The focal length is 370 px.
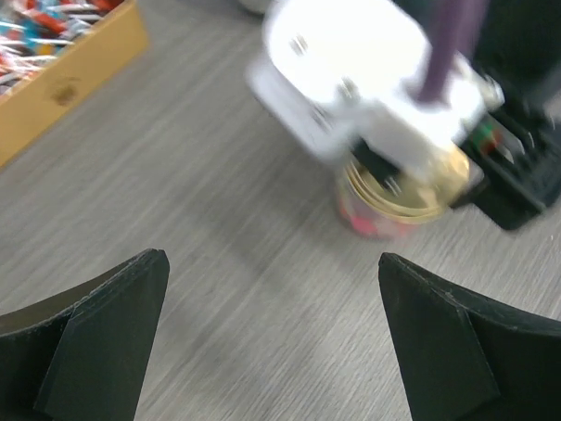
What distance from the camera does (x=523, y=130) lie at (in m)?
0.126

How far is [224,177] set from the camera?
30.2 cm

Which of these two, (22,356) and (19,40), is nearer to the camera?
(22,356)

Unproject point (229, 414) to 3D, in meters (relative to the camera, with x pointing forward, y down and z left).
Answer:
(0.245, 0.140, 0.035)

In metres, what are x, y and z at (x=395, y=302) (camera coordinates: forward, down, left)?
(0.129, 0.033, -0.041)

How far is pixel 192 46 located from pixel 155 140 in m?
0.104

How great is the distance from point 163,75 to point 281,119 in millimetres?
264

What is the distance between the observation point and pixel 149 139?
309 millimetres

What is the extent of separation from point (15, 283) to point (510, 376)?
1.018 feet

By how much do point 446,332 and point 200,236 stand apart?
22.0cm

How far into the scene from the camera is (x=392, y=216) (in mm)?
237

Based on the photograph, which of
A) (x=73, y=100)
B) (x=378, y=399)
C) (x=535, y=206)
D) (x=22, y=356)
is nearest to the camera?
(x=22, y=356)

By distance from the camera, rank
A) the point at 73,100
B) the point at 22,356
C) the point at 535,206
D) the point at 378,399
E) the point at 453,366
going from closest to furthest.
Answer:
the point at 22,356 < the point at 453,366 < the point at 535,206 < the point at 378,399 < the point at 73,100

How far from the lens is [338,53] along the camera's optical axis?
10.0 cm

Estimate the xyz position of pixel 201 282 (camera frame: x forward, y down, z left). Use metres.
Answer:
(0.273, 0.054, 0.059)

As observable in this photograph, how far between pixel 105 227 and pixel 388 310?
0.231 metres

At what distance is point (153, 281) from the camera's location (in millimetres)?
133

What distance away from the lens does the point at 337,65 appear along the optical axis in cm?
9.9

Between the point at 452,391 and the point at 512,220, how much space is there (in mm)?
75

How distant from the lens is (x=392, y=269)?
0.436 feet

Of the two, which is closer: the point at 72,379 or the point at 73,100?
the point at 72,379

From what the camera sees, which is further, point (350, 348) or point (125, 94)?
point (125, 94)

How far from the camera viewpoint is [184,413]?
24.3 cm
